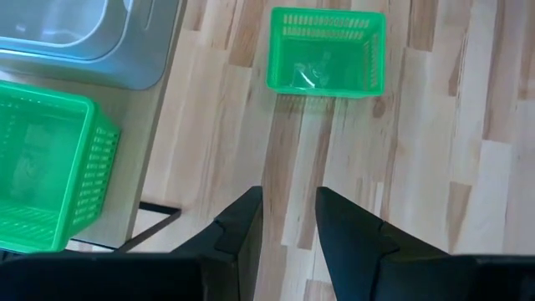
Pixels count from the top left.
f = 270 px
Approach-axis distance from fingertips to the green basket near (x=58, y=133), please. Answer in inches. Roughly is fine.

6

